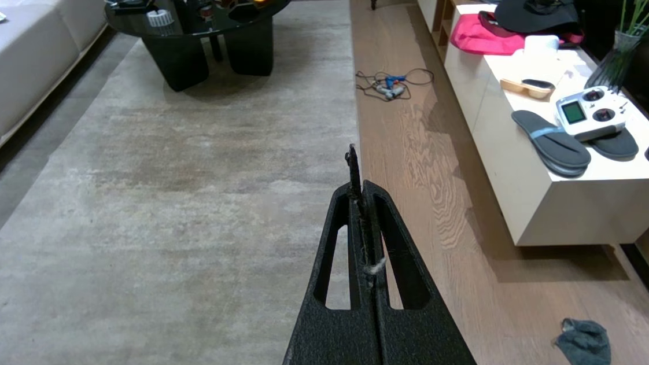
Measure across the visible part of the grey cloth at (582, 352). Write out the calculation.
Actual size ≈ 12.4 cm
Opposite edges: (569, 362), (607, 335)
Apparent size = sqrt((607 - 569)^2 + (362 - 335)^2) = 47 px
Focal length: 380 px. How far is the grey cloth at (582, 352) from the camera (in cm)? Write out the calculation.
Distance from the camera = focal length * actual size / apparent size = 380 * 12.4 / 47 = 100.3 cm
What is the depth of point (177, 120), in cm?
183.2
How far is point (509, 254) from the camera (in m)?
1.28
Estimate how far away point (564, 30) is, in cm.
136.8
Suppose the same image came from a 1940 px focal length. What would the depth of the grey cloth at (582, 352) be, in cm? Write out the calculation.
Distance from the camera = focal length * actual size / apparent size = 1940 * 12.4 / 47 = 511.8 cm
